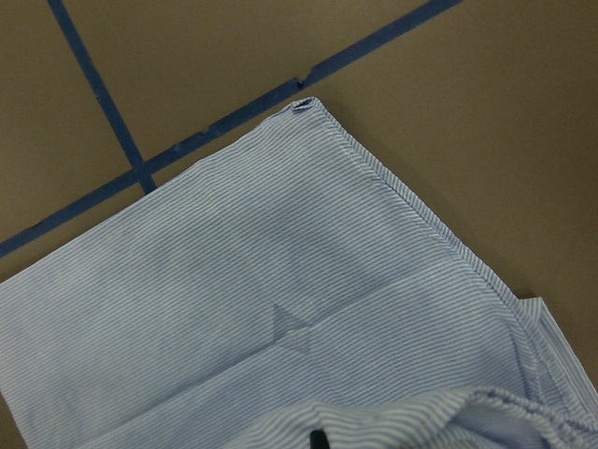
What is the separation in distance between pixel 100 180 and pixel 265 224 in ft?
0.402

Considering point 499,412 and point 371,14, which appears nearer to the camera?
point 499,412

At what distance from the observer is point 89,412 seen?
0.308m

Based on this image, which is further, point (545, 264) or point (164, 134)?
point (164, 134)

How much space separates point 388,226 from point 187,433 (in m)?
0.196

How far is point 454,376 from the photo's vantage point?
0.887ft

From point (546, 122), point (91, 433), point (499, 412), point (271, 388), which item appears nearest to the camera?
point (499, 412)

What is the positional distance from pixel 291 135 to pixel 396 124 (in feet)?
0.218

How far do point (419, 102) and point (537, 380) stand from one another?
0.185 meters

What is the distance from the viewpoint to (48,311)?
306 millimetres

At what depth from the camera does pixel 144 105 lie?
294mm

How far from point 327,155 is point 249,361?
0.473 feet

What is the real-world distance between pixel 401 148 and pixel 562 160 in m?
0.095

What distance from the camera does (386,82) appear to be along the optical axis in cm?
26.8

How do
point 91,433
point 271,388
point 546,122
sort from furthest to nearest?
1. point 91,433
2. point 271,388
3. point 546,122

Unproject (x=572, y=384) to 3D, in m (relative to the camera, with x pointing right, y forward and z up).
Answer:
(0.167, 0.264, -0.099)

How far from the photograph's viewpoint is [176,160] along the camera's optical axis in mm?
294

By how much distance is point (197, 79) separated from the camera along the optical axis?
289 millimetres

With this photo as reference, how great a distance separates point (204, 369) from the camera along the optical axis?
292 mm

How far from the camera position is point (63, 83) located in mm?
302

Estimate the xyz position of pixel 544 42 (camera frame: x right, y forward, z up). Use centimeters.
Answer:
(14.6, 25.8, 10.8)

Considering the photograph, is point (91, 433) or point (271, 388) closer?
point (271, 388)

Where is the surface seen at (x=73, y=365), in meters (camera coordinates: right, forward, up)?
(-0.162, 0.307, -0.101)
